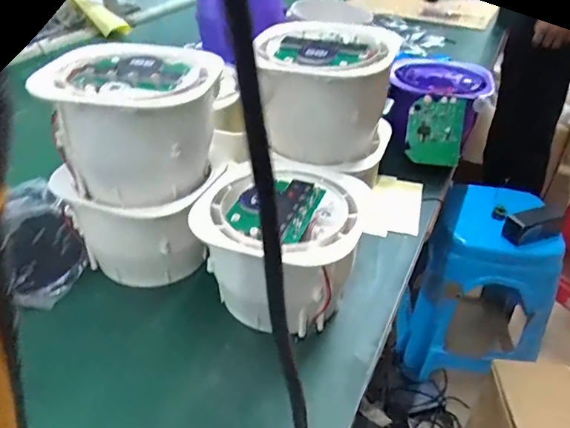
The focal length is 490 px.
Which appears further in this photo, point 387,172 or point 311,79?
point 387,172

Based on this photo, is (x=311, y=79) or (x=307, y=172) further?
(x=307, y=172)

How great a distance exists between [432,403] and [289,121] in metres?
1.020

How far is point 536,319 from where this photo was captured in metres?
1.201

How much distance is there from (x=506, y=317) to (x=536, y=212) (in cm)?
62.2

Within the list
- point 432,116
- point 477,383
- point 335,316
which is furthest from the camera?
point 477,383

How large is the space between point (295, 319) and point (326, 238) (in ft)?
0.272

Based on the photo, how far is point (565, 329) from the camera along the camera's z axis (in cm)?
140.7

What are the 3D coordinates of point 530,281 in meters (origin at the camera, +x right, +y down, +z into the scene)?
(0.585, 0.162, 1.169)

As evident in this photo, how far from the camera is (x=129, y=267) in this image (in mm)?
447

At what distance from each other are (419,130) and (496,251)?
1.959 ft

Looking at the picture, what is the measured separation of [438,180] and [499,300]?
3.497 ft

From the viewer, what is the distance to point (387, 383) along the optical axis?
1.277 meters

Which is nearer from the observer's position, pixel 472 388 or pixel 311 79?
pixel 311 79

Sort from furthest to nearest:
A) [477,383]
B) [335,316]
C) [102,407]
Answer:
1. [477,383]
2. [335,316]
3. [102,407]

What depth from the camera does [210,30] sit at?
2.192 feet

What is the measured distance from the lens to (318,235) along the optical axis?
1.256 ft

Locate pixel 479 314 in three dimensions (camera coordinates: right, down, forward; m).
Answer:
(0.628, 0.326, 1.588)

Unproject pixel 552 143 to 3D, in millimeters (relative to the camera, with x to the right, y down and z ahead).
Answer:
(1195, -313, 2190)

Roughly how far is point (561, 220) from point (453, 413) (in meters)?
0.539

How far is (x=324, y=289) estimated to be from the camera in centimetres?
38.4

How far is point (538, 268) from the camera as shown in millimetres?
1130

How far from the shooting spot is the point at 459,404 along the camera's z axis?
1.228m
